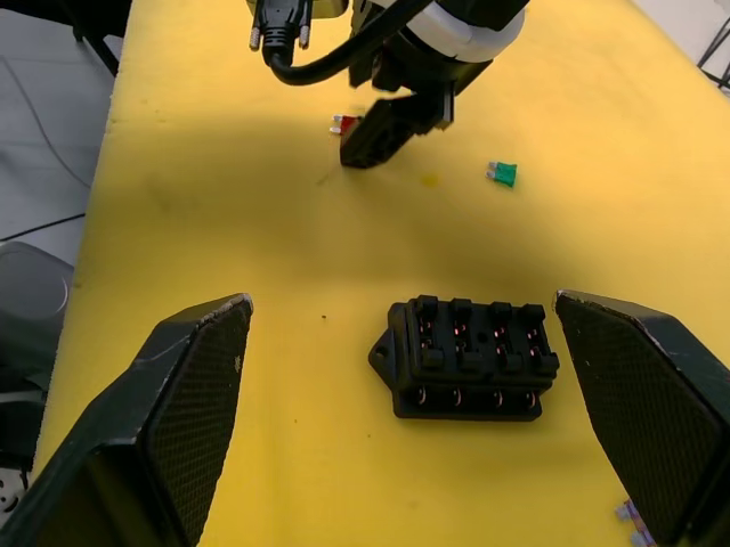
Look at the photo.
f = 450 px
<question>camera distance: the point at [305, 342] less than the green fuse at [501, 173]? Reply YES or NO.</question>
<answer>YES</answer>
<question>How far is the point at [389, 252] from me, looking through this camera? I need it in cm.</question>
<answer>~23.3 cm</answer>
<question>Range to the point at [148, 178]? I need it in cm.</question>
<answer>~22.8 cm</answer>
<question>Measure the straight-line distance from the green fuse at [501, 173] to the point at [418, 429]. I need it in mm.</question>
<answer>~176 mm</answer>
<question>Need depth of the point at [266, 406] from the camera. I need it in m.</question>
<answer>~0.175 m</answer>
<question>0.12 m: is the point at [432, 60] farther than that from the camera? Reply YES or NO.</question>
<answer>YES</answer>
